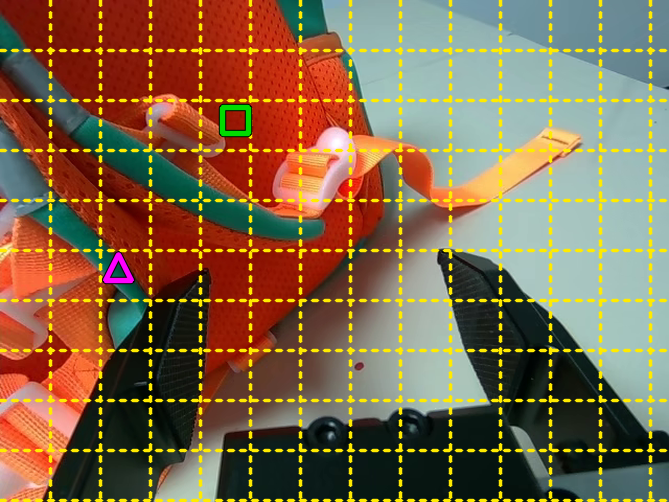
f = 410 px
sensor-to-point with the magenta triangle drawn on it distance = 11 cm
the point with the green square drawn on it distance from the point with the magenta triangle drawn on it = 9 cm
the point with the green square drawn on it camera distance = 17 cm
